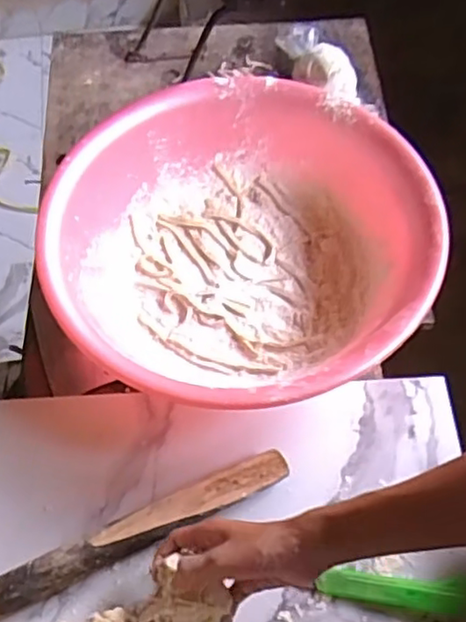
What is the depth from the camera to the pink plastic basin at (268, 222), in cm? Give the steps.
Edge pixels: (34, 243), (450, 243)
True span parallel to the image plane ~ 46.8 cm
Span in pixels = 450 - 34 = 416 px
Focal length ~ 650 px
Depth = focal length * true span / span in pixels = 650 * 46.8 / 416 = 73.1 cm
